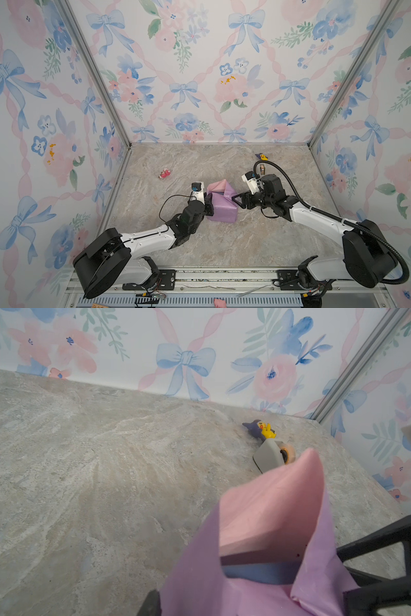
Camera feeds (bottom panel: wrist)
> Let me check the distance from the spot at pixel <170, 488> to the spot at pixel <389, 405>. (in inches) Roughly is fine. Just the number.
26
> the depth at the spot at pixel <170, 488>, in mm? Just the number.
327
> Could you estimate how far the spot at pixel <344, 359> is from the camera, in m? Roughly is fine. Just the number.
0.70
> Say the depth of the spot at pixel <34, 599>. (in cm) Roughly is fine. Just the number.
18
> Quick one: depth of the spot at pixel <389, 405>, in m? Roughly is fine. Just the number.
0.65
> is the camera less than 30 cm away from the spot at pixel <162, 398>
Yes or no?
no
